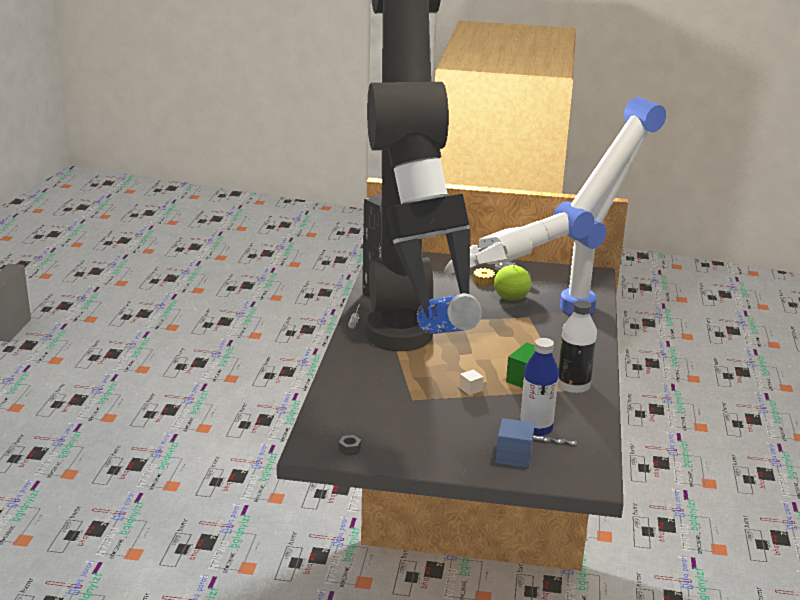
1. How far back from the lens is the cube at [515, 442] (feet)? Leave out the unit.
6.0
2. How far back from the lens is the can at [451, 314] (feet)? Leave out the unit.
5.4
3. How far back from the lens is the spot at [386, 346] (feet)? Leave out the unit.
7.1
4. How far back from the lens is the bottle at [540, 388] (feet)? Leave out the unit.
6.2
5. How far back from the lens is the nut at [349, 445] (feet)? Leave out the unit.
6.1
